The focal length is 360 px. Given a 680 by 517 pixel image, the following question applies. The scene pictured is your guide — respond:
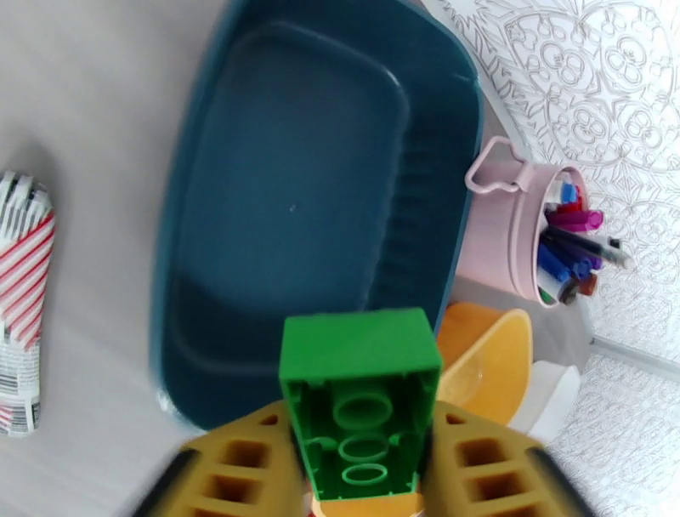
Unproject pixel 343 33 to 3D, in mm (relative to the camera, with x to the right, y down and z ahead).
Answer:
(-5, -132, 188)

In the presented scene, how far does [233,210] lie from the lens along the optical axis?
0.19 meters

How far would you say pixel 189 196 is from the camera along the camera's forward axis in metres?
0.18

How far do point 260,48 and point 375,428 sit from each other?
196mm

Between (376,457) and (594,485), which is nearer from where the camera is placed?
(376,457)

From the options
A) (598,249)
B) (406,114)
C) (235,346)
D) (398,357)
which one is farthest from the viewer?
(406,114)

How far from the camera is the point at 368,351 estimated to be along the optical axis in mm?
68

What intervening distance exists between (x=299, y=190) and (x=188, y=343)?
0.376 ft

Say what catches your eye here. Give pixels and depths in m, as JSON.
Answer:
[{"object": "green lego", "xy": [362, 386], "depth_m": 0.066}]

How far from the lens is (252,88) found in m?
0.18

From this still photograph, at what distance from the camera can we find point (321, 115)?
211 mm

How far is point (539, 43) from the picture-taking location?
23.7 cm

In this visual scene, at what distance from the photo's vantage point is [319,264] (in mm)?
231

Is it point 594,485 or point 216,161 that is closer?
point 216,161

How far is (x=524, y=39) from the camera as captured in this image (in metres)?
0.24

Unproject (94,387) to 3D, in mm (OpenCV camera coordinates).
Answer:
(-159, 85, 161)

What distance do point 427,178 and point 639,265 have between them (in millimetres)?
413

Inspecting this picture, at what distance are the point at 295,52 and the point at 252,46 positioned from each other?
29 mm
